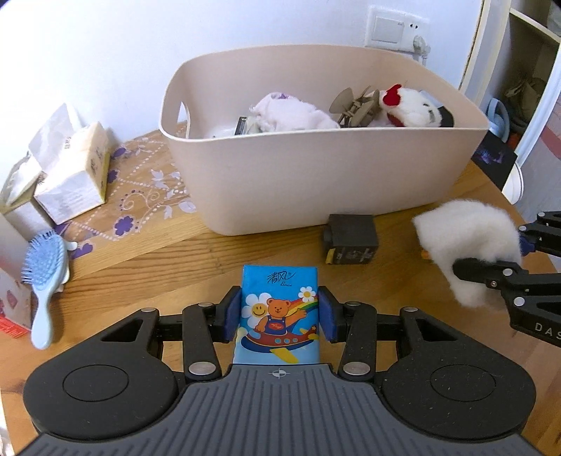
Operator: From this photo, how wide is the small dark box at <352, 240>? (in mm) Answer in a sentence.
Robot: The estimated width of the small dark box at <352, 240> is 46 mm.
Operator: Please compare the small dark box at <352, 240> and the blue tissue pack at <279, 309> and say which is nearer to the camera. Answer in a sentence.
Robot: In the depth comparison of the small dark box at <352, 240> and the blue tissue pack at <279, 309>, the closer one is the blue tissue pack.
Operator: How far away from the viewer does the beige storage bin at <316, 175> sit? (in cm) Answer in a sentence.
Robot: The range from the camera to the beige storage bin at <316, 175> is 17.4 cm.
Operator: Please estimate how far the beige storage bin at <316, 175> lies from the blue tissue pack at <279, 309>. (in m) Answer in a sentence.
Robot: distance from the beige storage bin at <316, 175> to the blue tissue pack at <279, 309> is roughly 0.092 m
